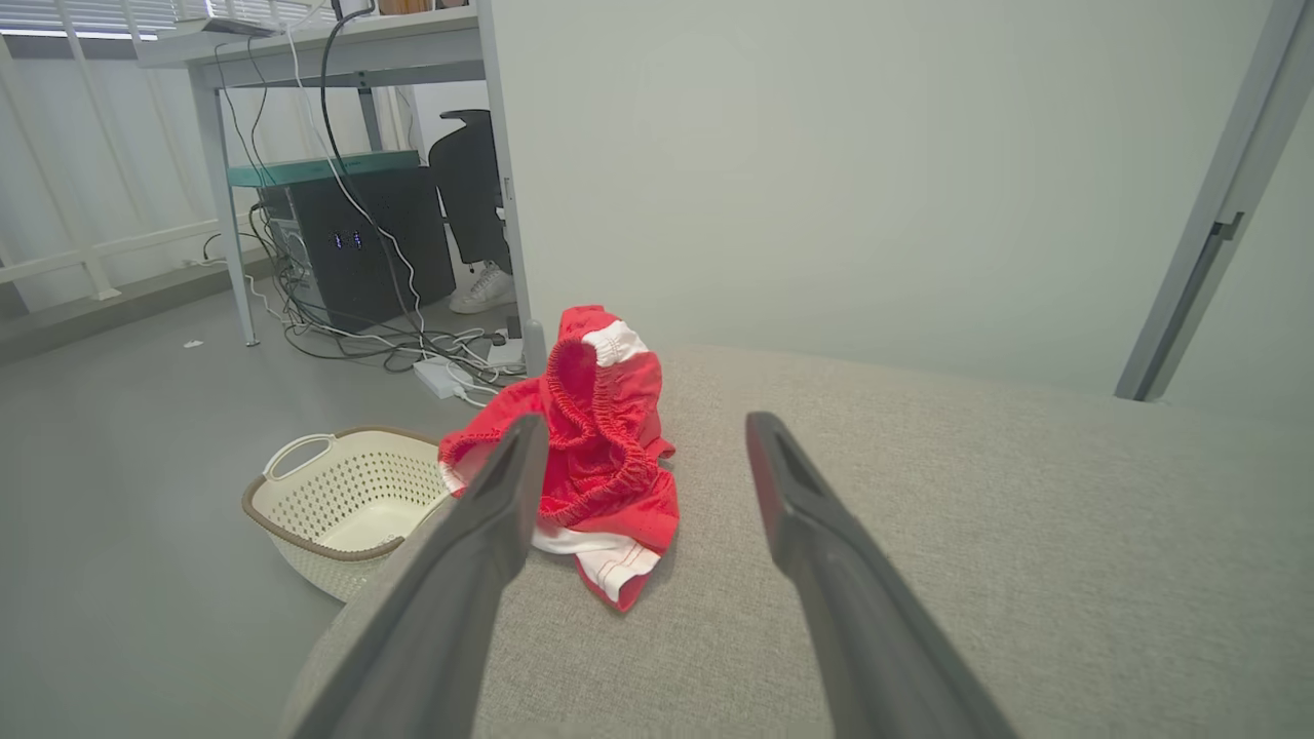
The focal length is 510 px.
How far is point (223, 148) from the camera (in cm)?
131.4
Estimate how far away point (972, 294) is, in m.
0.709
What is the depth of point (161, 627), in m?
0.694
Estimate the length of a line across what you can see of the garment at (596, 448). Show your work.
Physical size ≈ 13.6 cm
Edge pixels: (509, 387), (676, 504)
Size in the image = √((676 - 509)² + (504 - 387)²) = 204 px
